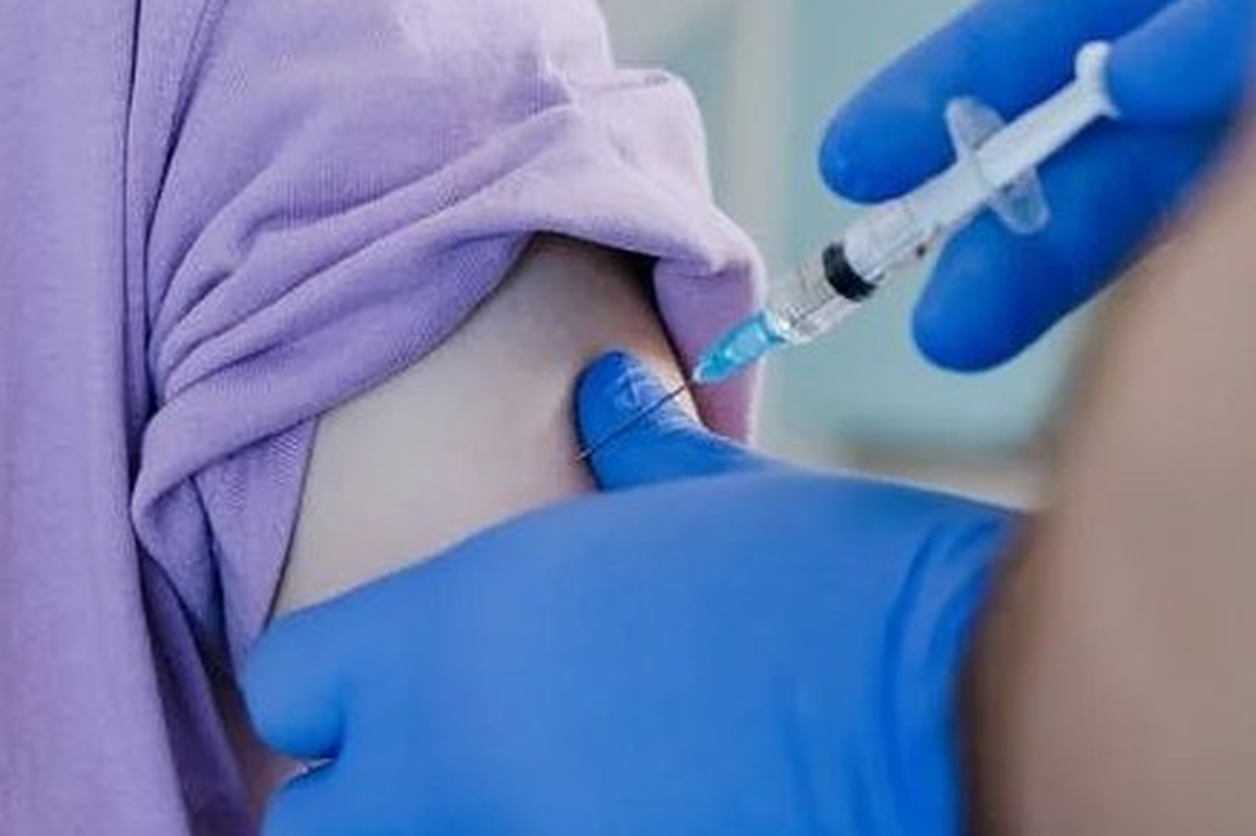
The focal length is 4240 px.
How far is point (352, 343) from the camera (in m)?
0.667
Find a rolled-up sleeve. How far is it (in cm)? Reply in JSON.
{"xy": [383, 147], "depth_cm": 67.2}
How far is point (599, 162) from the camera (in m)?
0.677
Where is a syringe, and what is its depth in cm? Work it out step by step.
Pixel: (921, 216)
Opposite edges: (696, 383), (1110, 56)
Size in pixels = √((1110 − 696)² + (383 − 56)²) = 528 px
True size ≈ 8.8 cm
Depth = focal length × true size ÷ size in pixels = 4240 × 8.8 ÷ 528 = 70.7 cm
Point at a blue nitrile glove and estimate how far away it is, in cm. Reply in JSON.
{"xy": [659, 788], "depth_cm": 63.3}
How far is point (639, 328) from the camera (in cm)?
70.1
